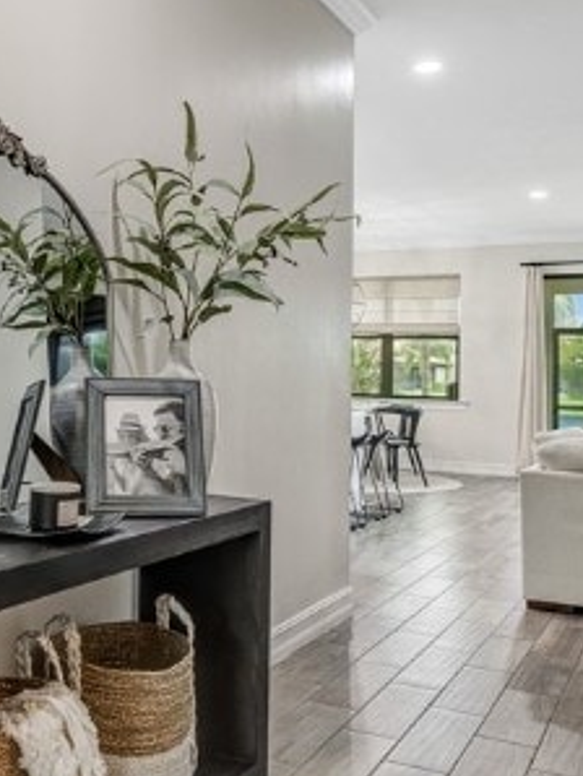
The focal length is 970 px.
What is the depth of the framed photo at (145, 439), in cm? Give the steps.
Edges: (145, 378), (145, 517)
Physical size ~ 33.1 cm
Size in pixels = 517 - 378 = 139 px
Distance from the camera = focal length * physical size / size in pixels = 970 * 33.1 / 139 = 231.0 cm
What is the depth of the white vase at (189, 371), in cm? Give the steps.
Edges: (169, 339), (210, 479)
Physical size ~ 39.7 cm
Size in pixels = sqrt((210 - 169)**2 + (479 - 339)**2) = 146 px
Distance from the camera = focal length * physical size / size in pixels = 970 * 39.7 / 146 = 263.8 cm
